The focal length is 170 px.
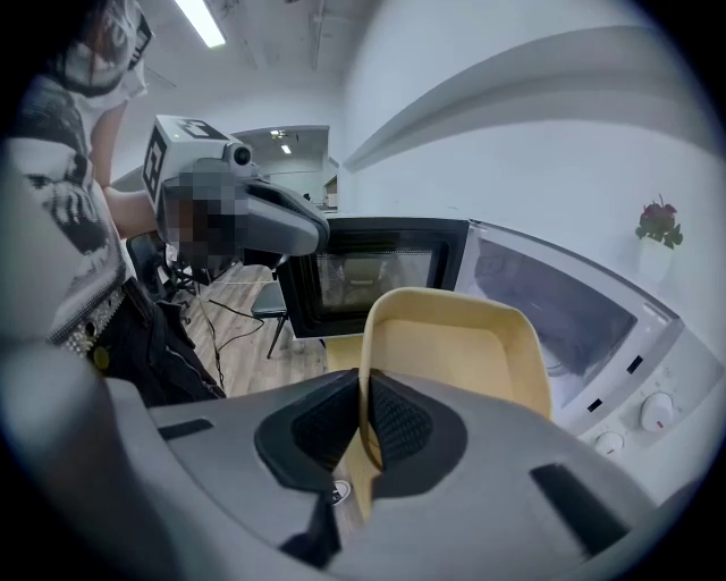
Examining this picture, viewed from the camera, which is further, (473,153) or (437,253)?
(473,153)

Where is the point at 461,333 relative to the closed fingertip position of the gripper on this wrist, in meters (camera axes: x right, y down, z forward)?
(0.100, -0.009, 0.042)

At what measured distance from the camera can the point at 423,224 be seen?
0.273 metres

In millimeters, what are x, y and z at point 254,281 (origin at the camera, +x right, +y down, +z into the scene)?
(-1449, -64, 2041)

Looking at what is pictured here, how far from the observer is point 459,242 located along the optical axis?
0.975 feet

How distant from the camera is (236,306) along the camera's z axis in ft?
5.137

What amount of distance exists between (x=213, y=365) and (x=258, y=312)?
2.100ft

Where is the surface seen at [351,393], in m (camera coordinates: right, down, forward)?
(-0.008, 0.064, 0.093)

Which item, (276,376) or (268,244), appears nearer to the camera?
(268,244)

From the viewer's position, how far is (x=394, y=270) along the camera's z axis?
0.327 m

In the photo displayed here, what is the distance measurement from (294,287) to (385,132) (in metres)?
1.361

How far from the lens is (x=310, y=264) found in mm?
284

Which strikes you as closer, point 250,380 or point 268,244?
point 268,244

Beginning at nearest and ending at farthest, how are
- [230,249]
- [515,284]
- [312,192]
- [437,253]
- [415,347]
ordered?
1. [230,249]
2. [415,347]
3. [437,253]
4. [515,284]
5. [312,192]

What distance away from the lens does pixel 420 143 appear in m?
0.817

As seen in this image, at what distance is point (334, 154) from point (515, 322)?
3016 millimetres

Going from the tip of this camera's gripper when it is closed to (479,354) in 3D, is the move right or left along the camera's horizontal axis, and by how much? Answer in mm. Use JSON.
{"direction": "right", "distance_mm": 121}

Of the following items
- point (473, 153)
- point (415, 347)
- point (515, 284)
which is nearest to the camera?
point (415, 347)

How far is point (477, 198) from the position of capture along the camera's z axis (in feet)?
1.873

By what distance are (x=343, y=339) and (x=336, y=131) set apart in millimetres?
3041

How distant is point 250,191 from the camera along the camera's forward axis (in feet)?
0.397

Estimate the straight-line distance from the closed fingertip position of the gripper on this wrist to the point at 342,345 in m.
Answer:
0.258

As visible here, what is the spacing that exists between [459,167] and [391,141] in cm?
82.7

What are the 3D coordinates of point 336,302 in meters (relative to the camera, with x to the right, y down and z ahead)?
(-0.055, 0.031, 0.335)

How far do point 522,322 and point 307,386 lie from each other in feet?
0.645

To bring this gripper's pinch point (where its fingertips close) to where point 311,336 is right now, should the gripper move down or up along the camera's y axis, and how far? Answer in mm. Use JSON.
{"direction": "down", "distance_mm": 53}

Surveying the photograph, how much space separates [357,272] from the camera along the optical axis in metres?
0.315
